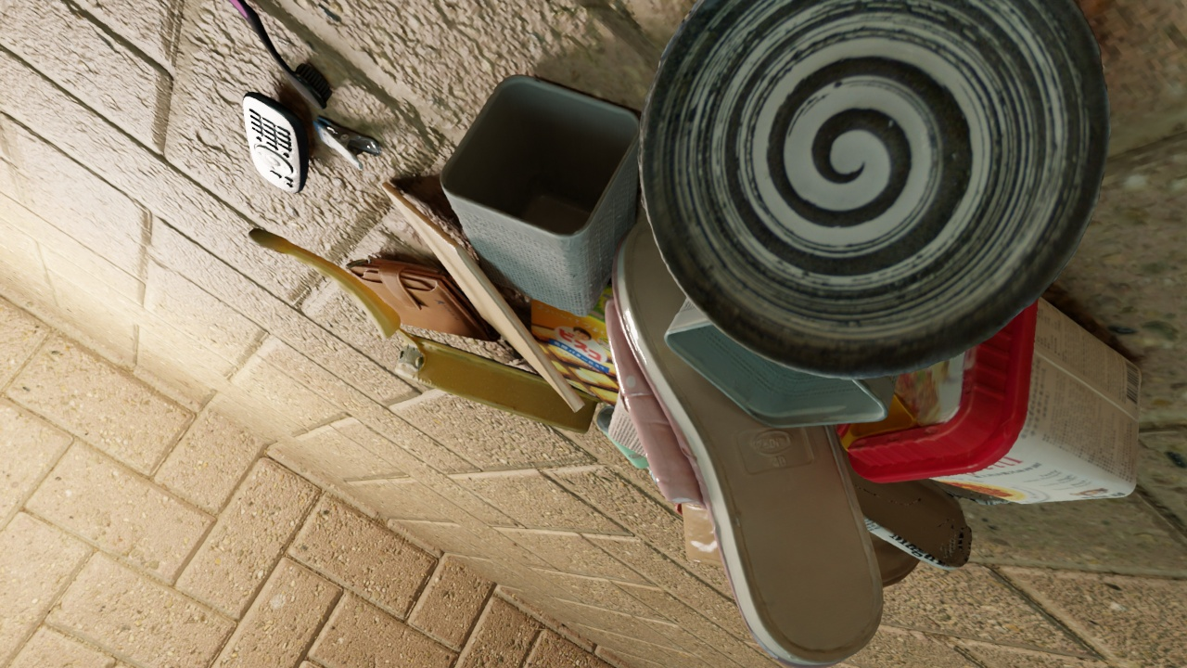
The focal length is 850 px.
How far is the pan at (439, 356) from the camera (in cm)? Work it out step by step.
Opposite edges: (249, 236), (593, 419)
Actual size parallel to the image plane ≈ 34.6 cm
Size in pixels = √((593 - 249)² + (419 - 236)²) = 390 px
Depth = focal length × actual size / size in pixels = 850 × 34.6 / 390 = 75.4 cm
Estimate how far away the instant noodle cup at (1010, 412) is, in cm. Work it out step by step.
Opposite edges: (843, 435), (1138, 435)
Actual size parallel to the image plane ≈ 15.8 cm
Size in pixels = 1138 - 843 = 295 px
Depth = focal length × actual size / size in pixels = 850 × 15.8 / 295 = 45.5 cm
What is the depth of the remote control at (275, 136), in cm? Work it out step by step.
Opposite edges: (268, 97), (284, 191)
Actual size parallel to the image plane ≈ 7.7 cm
Size in pixels = √((284 - 268)² + (191 - 97)²) = 95 px
Depth = focal length × actual size / size in pixels = 850 × 7.7 / 95 = 68.9 cm
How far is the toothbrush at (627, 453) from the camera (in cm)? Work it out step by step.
Opposite edges: (600, 405), (641, 469)
Actual size parallel to the image plane ≈ 7.8 cm
Size in pixels = √((641 - 600)² + (469 - 405)²) = 76 px
Depth = focal length × actual size / size in pixels = 850 × 7.8 / 76 = 87.2 cm
